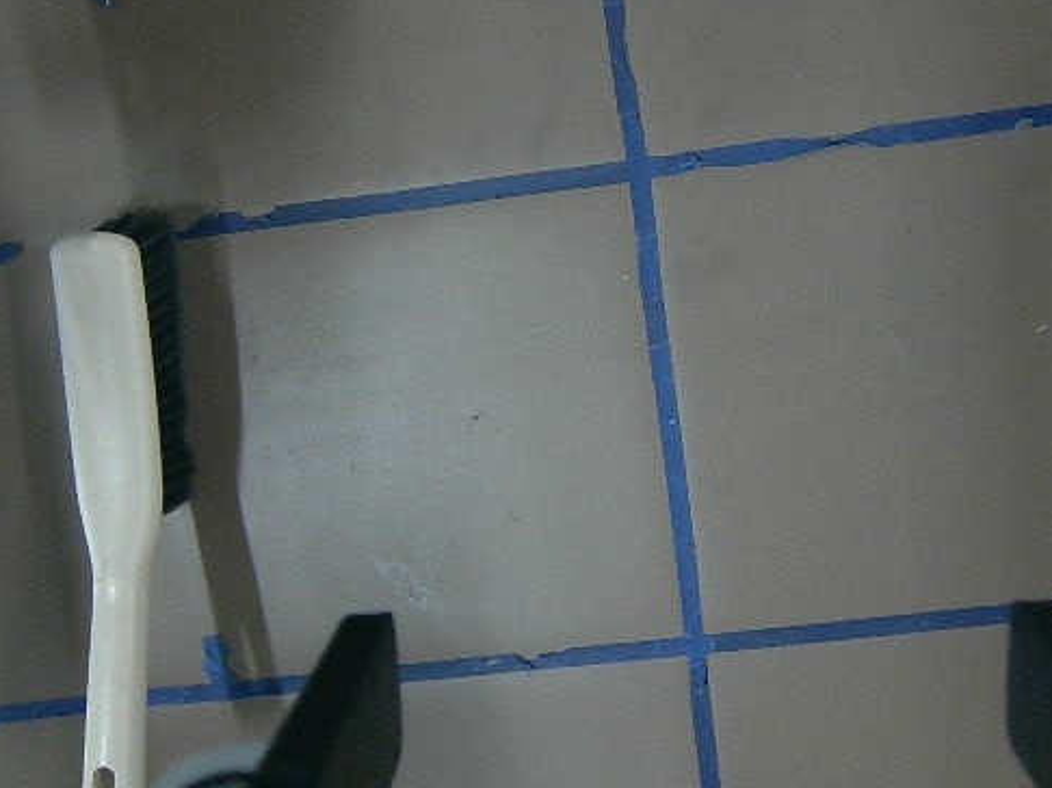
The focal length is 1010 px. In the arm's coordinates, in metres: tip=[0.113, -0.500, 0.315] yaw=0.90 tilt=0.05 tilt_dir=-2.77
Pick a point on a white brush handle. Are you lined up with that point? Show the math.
White brush handle: at (100, 289)
Spot straight below the gripper: (680, 332)
Offset right in the picture ~ -0.248 m
Offset up in the picture ~ 0.032 m
Picture right, in the arm's axes = (cos(yaw), sin(yaw)) = (cos(0.90), sin(0.90)) = (0.622, 0.783)
Picture up, in the arm's axes = (-sin(yaw), cos(yaw)) = (-0.783, 0.622)
Move = offset right * picture right + offset up * picture up = -0.248 * (0.622, 0.783) + 0.032 * (-0.783, 0.622) = (-0.179, -0.174) m
Goal = tip + move = (0.113, -0.500) + (-0.179, -0.174) = (-0.066, -0.674) m
Distance to move = sqrt((-0.179)**2 + (-0.174)**2) = 0.250 m
Lined up (within 0.02 m)? 0.250 >= 0.02, so no
